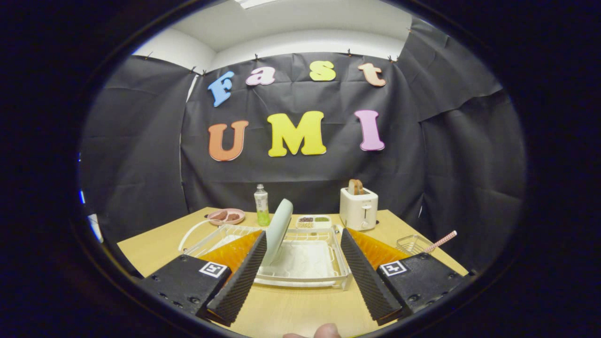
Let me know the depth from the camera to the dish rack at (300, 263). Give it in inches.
13.3 inches
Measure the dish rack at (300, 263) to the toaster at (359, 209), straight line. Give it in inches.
12.6 inches
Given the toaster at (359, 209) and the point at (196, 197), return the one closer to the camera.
The toaster at (359, 209)
